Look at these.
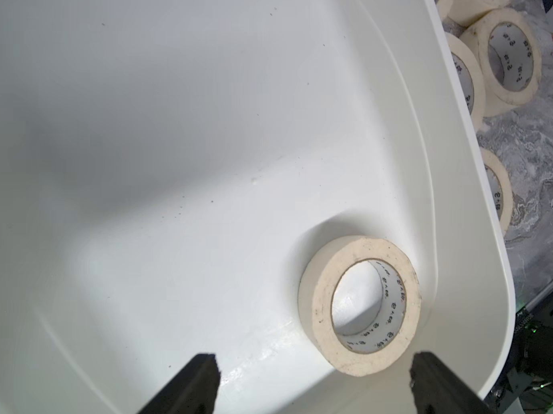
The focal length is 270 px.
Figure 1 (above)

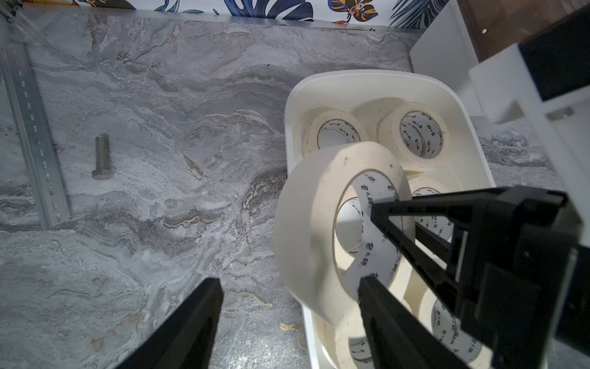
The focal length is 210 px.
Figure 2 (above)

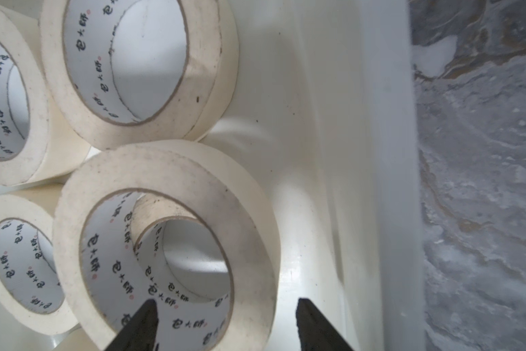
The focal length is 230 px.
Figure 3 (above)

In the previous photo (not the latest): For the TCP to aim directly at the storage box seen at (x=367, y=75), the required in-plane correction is 12.9 centimetres right and 6.8 centimetres up.
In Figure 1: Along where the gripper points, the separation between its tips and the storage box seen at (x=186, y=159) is 15.8 centimetres.
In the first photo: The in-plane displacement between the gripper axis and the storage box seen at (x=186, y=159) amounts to 10.7 centimetres left and 2.8 centimetres up.
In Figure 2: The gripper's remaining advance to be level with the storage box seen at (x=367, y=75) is 31.5 centimetres.
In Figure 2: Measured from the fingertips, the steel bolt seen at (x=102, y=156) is 36.6 centimetres away.
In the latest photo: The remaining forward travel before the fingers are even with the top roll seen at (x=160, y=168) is 1.9 centimetres.
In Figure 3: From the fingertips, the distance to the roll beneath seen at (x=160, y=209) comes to 6.8 centimetres.
